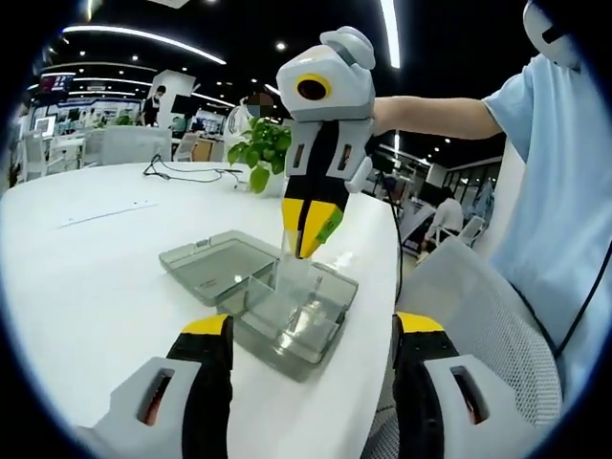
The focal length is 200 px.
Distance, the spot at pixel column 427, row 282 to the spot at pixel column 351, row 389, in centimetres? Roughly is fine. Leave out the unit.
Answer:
25
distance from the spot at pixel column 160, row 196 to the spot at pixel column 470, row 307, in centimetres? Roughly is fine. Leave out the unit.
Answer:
71
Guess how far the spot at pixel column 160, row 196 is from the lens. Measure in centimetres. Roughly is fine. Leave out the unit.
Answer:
44
